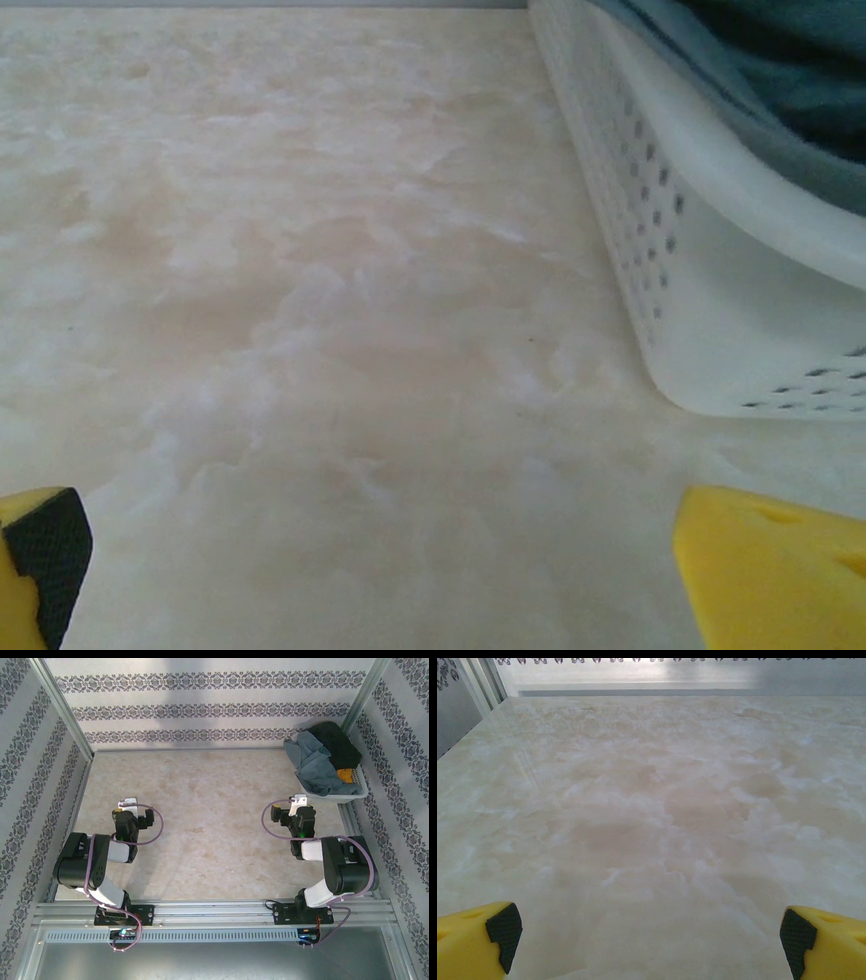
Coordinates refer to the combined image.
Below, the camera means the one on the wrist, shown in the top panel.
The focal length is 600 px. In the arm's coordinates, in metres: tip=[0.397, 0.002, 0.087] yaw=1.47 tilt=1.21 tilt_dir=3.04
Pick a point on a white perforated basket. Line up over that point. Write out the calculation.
White perforated basket: pixel (683, 270)
Spot straight below the gripper: (382, 643)
Gap right in the image ≈ 0.076 m
Gap up in the image ≈ 0.067 m
Image right, in the arm's axes = (cos(yaw), sin(yaw)) = (cos(1.47), sin(1.47)) = (0.101, 0.995)
Image up, in the arm's axes = (-sin(yaw), cos(yaw)) = (-0.995, 0.101)
Move = gap right · image right + gap up · image up = 0.076 · (0.101, 0.995) + 0.067 · (-0.995, 0.101) = (-0.059, 0.082) m
New position = tip + move = (0.397, 0.002) + (-0.059, 0.082) = (0.338, 0.084) m
Length of the move = √((-0.059)² + 0.082²) = 0.101 m
Lined up before moving (within 0.02 m)? 0.101 ≥ 0.02, so no
